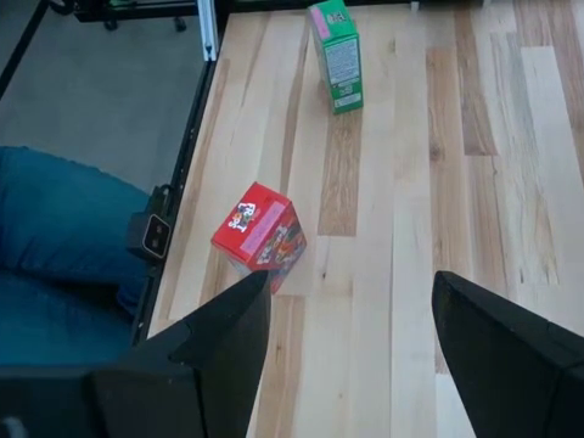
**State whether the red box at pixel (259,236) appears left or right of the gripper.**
left

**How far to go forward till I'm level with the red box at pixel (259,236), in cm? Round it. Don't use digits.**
twenty-three centimetres

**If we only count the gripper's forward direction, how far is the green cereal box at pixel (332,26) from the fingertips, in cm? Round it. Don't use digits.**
forty-one centimetres

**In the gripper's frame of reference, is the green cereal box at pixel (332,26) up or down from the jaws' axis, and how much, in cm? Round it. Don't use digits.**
up by eleven centimetres

